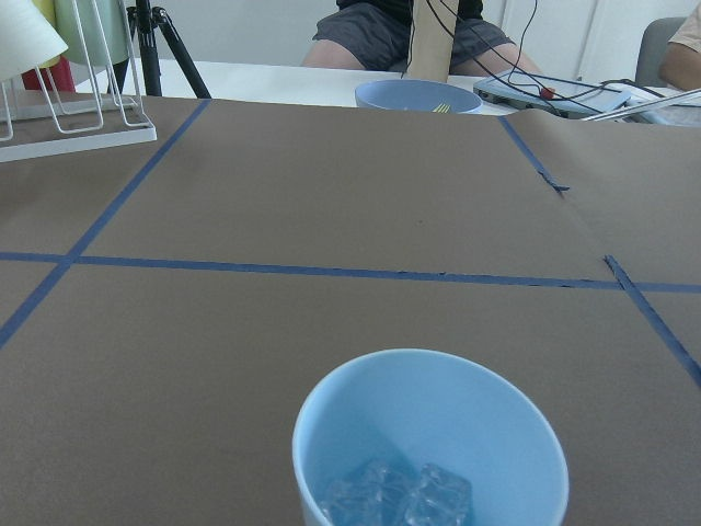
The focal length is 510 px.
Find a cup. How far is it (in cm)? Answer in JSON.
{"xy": [414, 406], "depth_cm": 18.6}
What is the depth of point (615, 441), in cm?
25.1
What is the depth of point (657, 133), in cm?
67.5
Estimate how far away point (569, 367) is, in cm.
29.4
